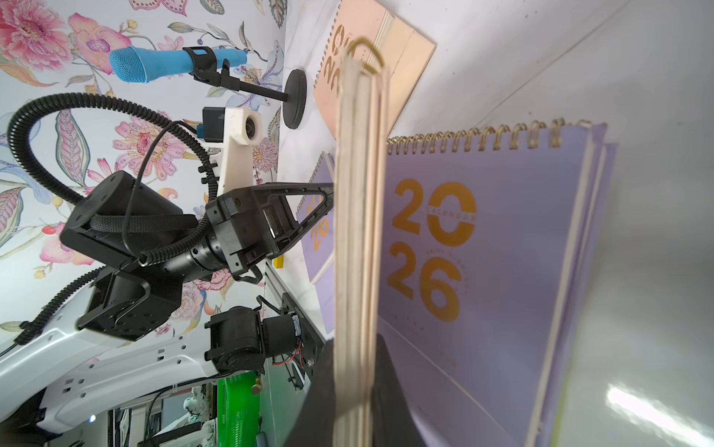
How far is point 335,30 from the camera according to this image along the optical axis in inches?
14.14

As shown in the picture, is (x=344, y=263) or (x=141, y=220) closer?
(x=344, y=263)

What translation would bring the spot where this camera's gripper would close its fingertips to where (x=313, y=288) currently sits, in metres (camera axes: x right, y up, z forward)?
(-0.063, -0.069, 0.341)

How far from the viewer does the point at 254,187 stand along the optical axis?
229 mm

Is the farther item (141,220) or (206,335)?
(206,335)

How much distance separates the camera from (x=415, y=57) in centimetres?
23.2

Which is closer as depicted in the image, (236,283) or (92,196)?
(92,196)

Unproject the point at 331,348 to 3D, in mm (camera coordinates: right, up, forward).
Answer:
(-6, -44, 87)

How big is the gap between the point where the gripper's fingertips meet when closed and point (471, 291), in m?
0.09

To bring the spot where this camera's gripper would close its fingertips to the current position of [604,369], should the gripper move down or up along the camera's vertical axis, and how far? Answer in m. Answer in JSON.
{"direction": "down", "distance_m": 0.020}

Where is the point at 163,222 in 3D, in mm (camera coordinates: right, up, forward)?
(-161, -6, 218)

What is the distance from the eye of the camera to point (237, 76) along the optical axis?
0.67 meters

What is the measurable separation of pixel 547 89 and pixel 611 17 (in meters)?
0.03

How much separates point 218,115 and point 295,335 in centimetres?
37.5

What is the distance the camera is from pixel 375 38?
27.3cm

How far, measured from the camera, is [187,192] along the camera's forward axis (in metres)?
0.64

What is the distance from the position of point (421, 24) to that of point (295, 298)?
0.47m

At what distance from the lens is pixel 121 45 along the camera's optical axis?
54.9cm

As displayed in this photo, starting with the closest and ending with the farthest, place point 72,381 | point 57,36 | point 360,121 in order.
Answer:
point 360,121 < point 72,381 < point 57,36

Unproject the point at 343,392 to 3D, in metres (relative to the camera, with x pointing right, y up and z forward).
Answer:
(-0.002, -0.048, 0.072)

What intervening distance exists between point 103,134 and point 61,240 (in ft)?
1.69

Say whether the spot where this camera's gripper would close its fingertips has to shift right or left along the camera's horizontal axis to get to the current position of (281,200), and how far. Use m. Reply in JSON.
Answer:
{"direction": "left", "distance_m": 0.066}

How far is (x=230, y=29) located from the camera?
0.65 metres

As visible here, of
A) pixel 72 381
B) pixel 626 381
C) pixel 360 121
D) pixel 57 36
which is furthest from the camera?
pixel 57 36

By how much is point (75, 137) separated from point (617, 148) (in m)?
0.83

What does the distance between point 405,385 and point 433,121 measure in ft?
0.67

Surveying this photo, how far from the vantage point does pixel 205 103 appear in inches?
25.16
